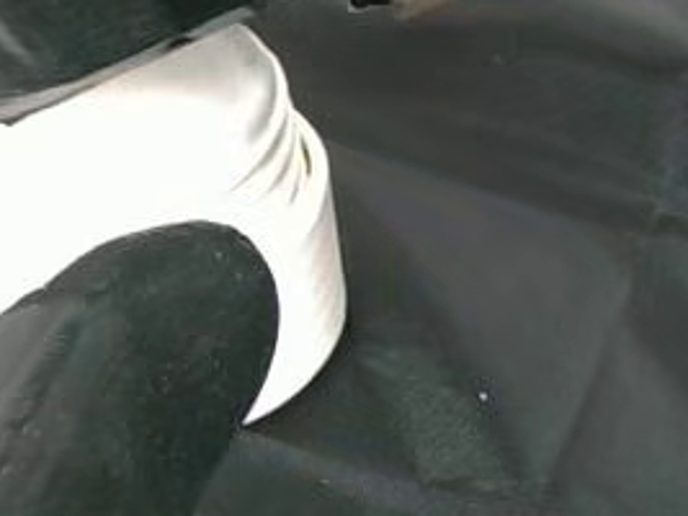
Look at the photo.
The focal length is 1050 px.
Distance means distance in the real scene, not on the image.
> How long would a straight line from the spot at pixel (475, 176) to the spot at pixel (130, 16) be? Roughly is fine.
14 cm
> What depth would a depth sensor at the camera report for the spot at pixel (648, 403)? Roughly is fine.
19 cm
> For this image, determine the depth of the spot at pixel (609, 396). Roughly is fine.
19 cm
